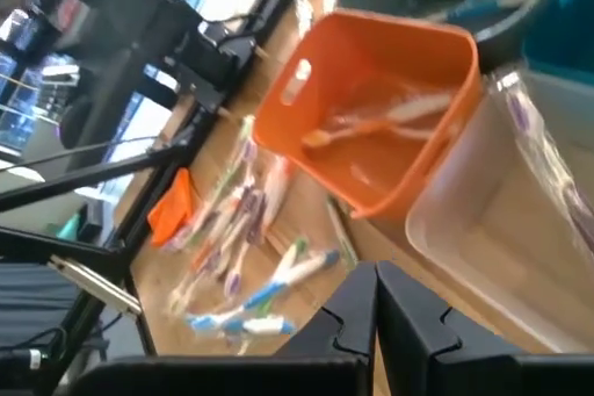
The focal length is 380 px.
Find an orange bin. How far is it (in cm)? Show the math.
Position in the image: (371, 116)
Edges: (318, 179), (422, 23)
Size in pixels = sqrt((422 - 318)^2 + (179 - 23)^2) = 187 px
Real size ≈ 17.1 cm
Distance = focal length * real size / size in pixels = 380 * 17.1 / 187 = 34.7 cm
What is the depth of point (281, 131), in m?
0.39
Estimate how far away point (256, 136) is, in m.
0.37
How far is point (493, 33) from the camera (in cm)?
23.2
